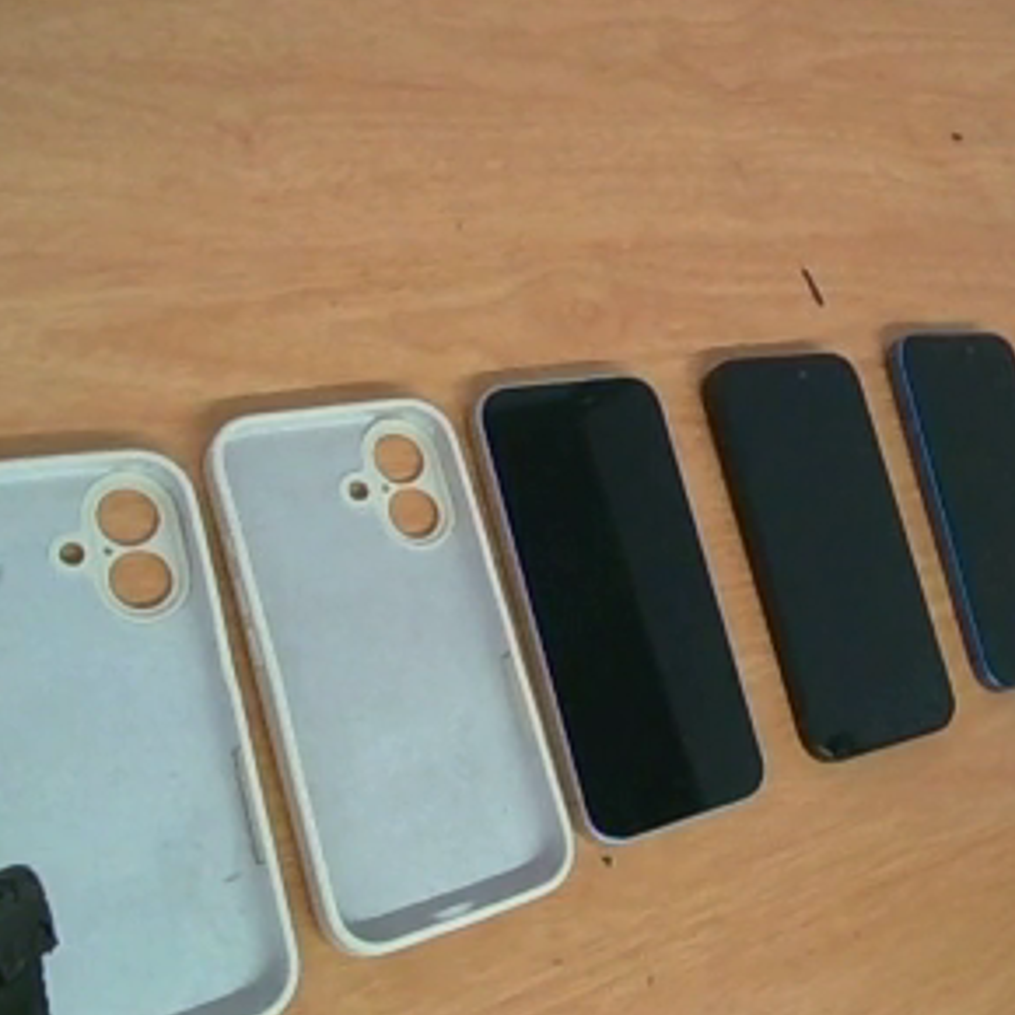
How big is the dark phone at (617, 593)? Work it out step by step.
True size ≈ 14.2 cm
Endpoints: (558, 386), (682, 816)
Apparent size = √((682 - 558)² + (816 - 386)²) = 448 px
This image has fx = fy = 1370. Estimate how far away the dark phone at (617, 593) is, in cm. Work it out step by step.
Distance = focal length · true size / apparent size = 1370 · 14.2 / 448 = 43.4 cm
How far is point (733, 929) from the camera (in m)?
0.427
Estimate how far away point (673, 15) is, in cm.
55.1
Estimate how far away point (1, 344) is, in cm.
36.1
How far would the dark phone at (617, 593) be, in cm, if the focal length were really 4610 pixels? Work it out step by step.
Distance = focal length · true size / apparent size = 4610 · 14.2 / 448 = 146.1 cm
